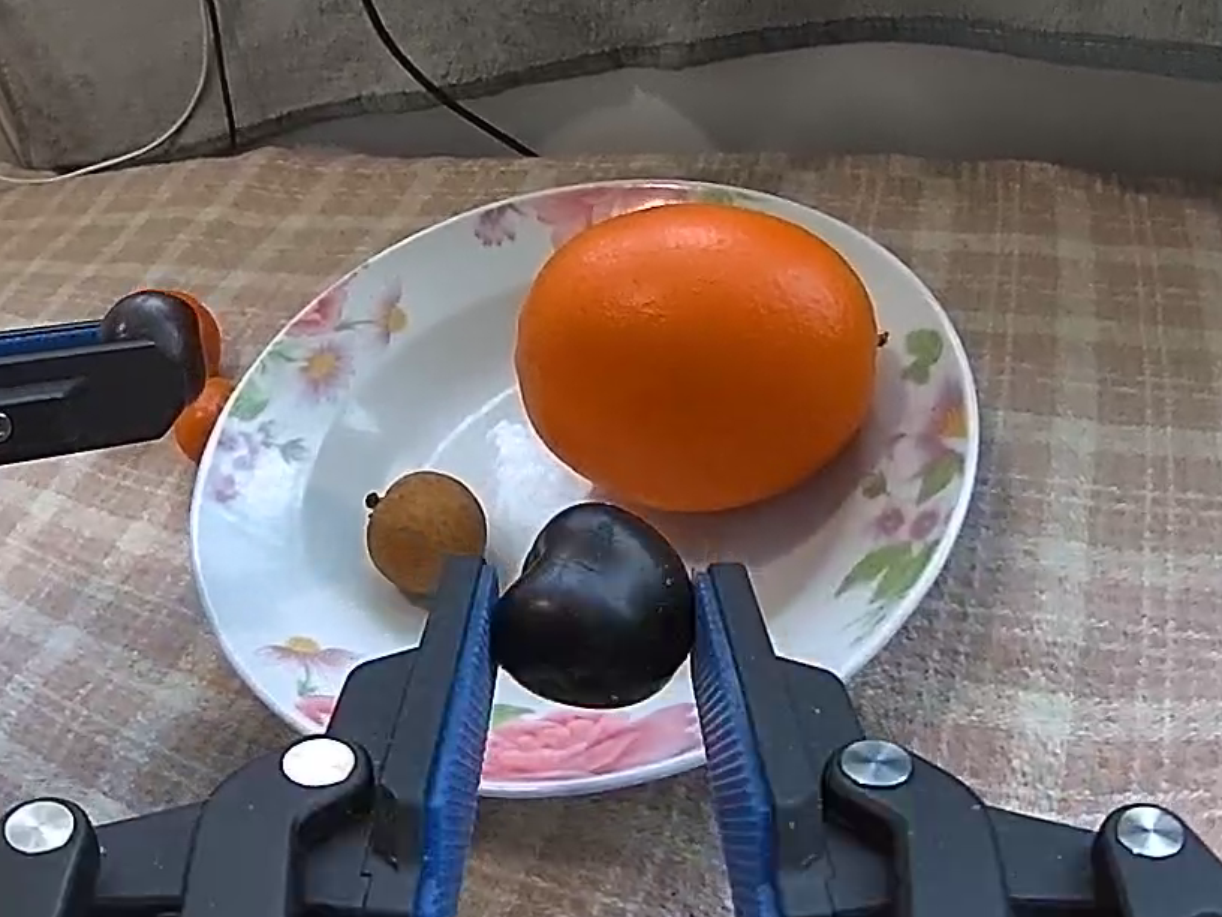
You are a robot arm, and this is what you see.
Which of the dark fruit at (598, 609) or the small orange at (698, 351) would a compact lightbox more easily hold for photographing?

the dark fruit

From a fixed spot the same distance from both, which of the dark fruit at (598, 609) or the small orange at (698, 351) would need less zoom to fill the frame?

the small orange

